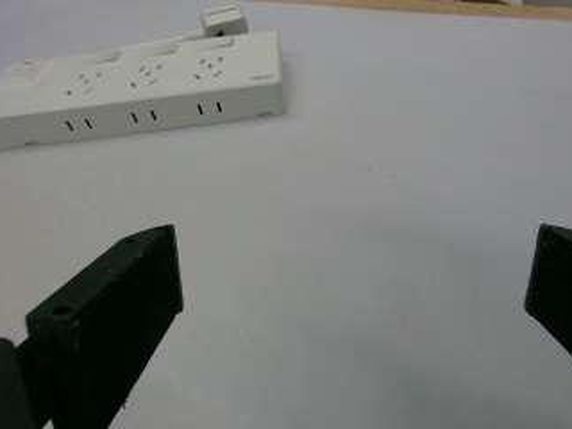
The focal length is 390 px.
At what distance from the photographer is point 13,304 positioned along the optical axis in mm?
183

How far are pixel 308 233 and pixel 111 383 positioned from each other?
12.6 cm

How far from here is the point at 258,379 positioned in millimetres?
142

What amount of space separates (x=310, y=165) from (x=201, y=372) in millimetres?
123

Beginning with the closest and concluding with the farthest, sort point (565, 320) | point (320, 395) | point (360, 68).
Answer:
point (565, 320) → point (320, 395) → point (360, 68)

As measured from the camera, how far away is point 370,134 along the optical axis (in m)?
0.235

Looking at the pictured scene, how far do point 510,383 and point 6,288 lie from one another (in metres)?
0.217

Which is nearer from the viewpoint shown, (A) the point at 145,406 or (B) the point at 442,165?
(A) the point at 145,406

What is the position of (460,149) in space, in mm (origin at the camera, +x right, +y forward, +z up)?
(99, 214, 37)

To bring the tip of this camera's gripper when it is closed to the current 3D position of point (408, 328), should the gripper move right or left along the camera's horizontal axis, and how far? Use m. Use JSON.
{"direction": "right", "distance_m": 0.029}

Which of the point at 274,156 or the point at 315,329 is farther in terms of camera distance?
the point at 274,156

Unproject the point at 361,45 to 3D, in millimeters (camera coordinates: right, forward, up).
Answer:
(65, 325, 144)

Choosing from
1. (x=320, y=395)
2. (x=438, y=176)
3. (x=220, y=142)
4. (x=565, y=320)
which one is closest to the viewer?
(x=565, y=320)

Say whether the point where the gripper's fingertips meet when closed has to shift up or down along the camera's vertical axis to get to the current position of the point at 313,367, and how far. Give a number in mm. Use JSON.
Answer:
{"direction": "down", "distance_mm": 49}

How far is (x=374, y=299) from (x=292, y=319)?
34 mm

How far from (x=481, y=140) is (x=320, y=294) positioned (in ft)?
0.447

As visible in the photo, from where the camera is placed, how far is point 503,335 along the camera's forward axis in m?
0.138

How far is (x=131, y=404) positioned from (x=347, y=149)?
16.4 centimetres

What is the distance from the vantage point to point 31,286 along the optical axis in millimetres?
189

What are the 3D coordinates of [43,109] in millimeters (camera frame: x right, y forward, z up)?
(-154, 261, 67)

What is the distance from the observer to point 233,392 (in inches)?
5.52

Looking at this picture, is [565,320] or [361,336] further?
[361,336]

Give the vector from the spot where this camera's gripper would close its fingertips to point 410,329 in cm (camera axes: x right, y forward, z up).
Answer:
(3.0, 3.4, -3.8)

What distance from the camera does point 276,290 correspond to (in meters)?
0.167

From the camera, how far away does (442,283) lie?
0.157 m

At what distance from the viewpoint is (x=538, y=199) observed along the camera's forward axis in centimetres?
18.0

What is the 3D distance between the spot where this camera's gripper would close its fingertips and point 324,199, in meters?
0.091
